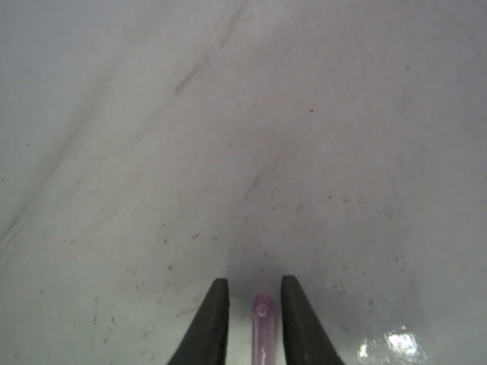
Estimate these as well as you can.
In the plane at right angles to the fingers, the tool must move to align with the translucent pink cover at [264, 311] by 0.2 in right and 0.3 in down.
